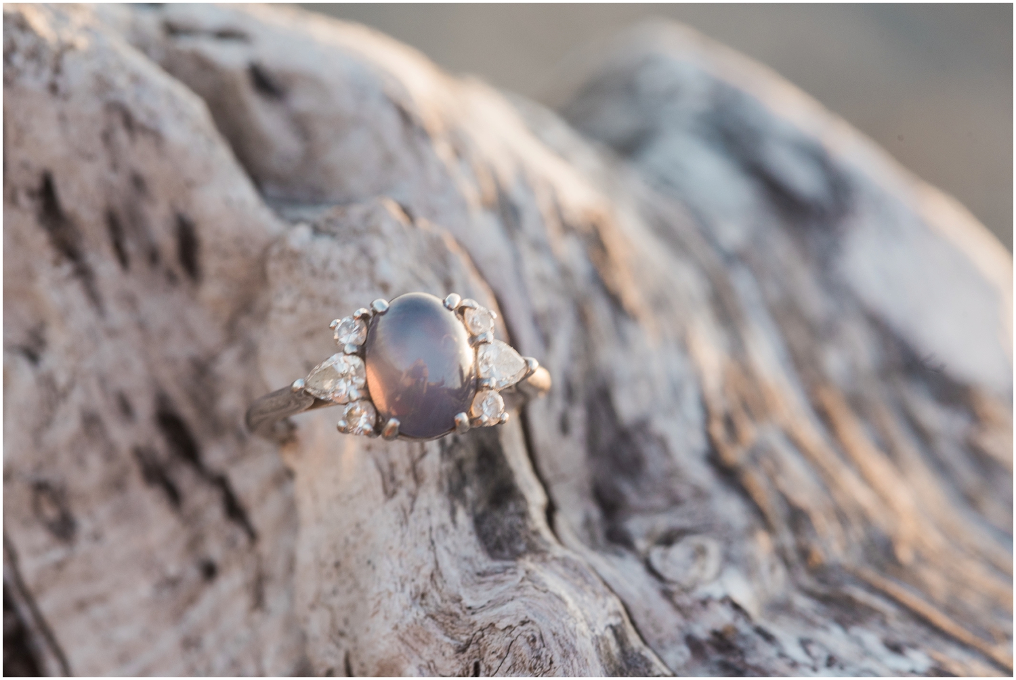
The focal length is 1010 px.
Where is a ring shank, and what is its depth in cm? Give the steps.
Pixel: (307, 403)
Edges: (249, 412), (548, 385)
Span in the image = √((548 - 249)² + (412 - 385)²) = 300 px
Actual span ≈ 2.0 cm
Depth = focal length × actual span / span in the image = 1010 × 2.0 / 300 = 6.7 cm
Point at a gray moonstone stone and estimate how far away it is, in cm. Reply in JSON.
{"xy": [420, 366], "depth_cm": 6.2}
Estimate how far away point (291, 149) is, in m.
0.076
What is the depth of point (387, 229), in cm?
7.0
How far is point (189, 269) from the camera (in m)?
0.071
